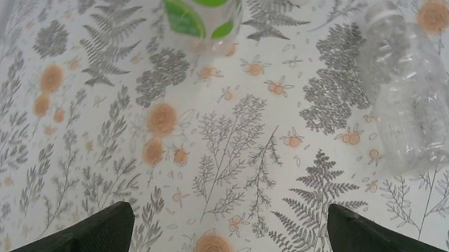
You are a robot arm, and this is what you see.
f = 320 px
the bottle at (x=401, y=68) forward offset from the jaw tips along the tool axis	19 cm
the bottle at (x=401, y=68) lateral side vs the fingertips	right
